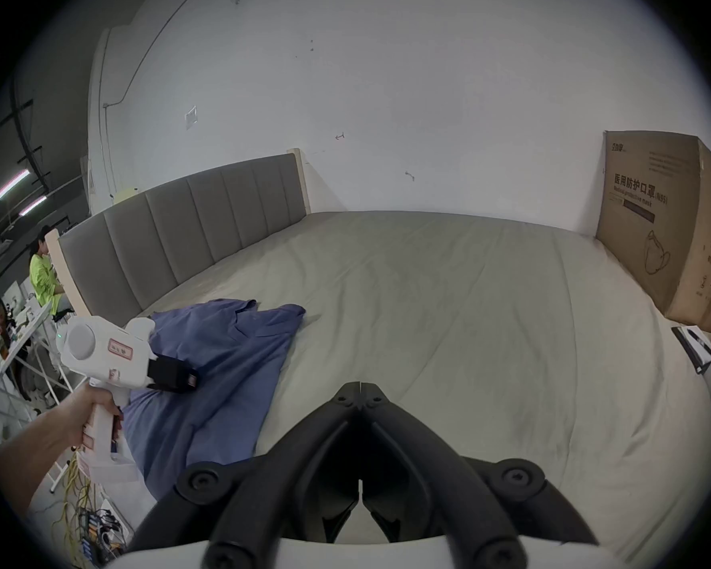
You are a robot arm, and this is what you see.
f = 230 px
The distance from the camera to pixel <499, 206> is 32.6 inches.
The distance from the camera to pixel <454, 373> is 10.4 inches.
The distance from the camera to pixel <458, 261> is 20.5 inches.
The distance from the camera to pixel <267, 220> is 38.1 inches.
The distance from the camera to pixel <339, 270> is 21.7 inches.
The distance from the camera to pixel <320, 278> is 20.8 inches.
